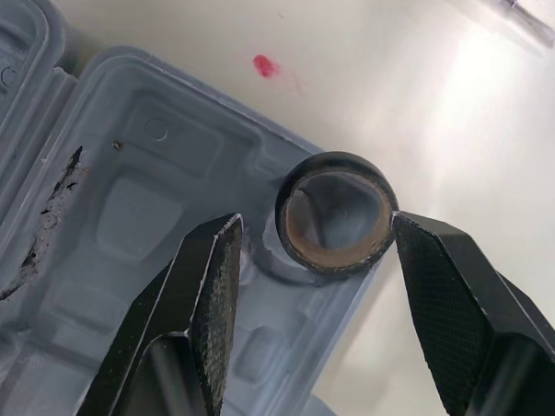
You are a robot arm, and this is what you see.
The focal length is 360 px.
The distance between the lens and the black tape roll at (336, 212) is 0.112 m.
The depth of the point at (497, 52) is 0.126 m.
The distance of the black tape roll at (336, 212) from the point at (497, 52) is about 0.084 m.
